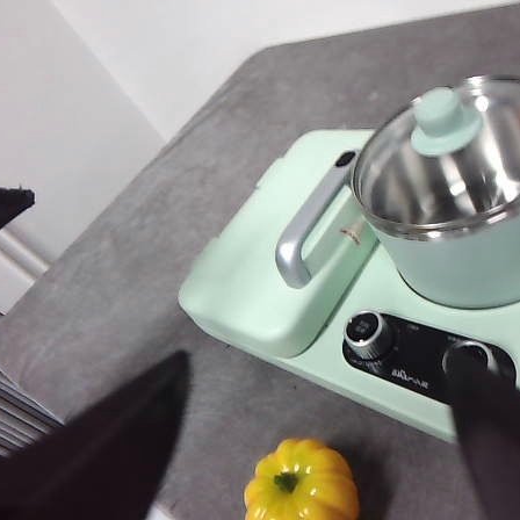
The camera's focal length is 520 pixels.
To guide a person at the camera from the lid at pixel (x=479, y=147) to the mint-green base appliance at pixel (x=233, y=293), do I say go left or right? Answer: left
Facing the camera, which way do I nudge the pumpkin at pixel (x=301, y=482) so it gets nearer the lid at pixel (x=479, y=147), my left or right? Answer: left
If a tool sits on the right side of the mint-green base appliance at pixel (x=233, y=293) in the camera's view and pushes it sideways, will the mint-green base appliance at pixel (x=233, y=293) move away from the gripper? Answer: yes
